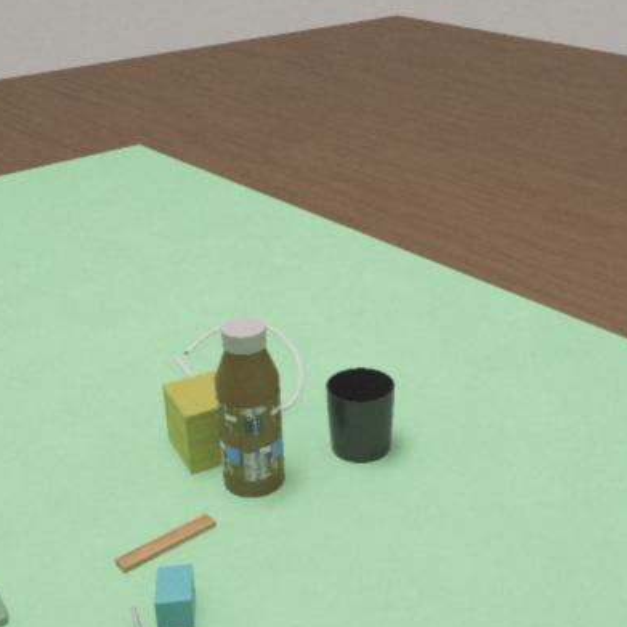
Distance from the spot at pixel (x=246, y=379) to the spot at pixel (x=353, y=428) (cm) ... 10.2
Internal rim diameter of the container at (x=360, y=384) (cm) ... 4.9
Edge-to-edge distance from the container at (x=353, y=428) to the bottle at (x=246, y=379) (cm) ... 4.0
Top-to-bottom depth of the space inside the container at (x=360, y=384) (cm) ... 4.8
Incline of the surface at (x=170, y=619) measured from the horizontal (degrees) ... 90
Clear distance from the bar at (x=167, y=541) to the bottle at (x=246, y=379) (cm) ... 3.0
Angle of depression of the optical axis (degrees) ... 27
